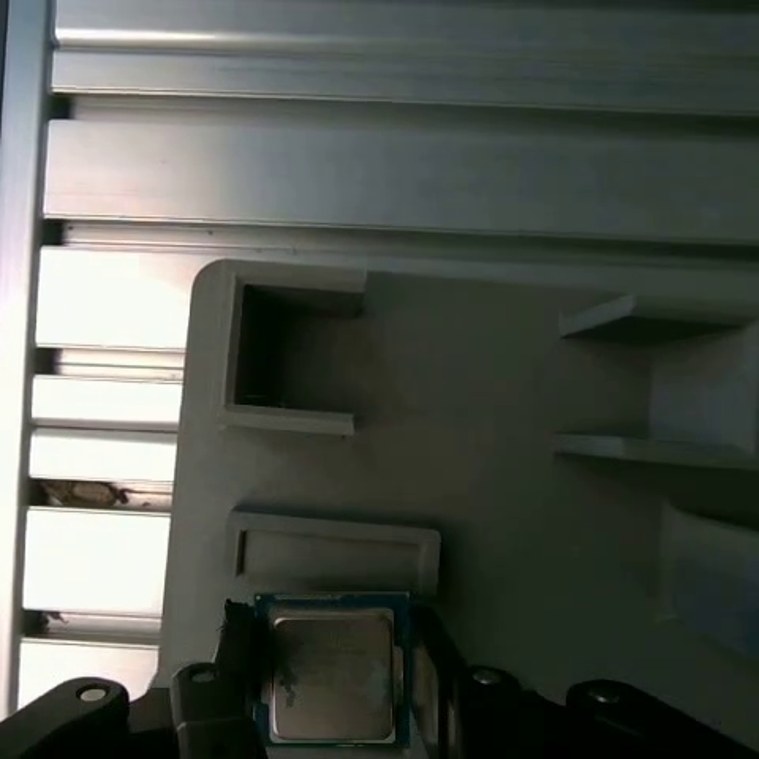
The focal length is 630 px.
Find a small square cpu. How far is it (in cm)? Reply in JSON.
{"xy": [339, 672], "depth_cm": 14.2}
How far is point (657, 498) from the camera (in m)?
0.178
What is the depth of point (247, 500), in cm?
18.0
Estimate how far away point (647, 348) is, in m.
0.178
